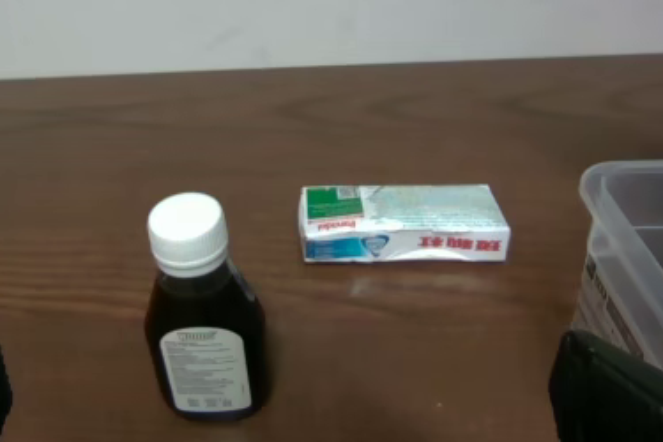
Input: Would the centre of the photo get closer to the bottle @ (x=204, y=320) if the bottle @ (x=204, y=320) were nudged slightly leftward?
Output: no
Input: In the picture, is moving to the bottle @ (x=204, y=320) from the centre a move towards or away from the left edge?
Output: towards
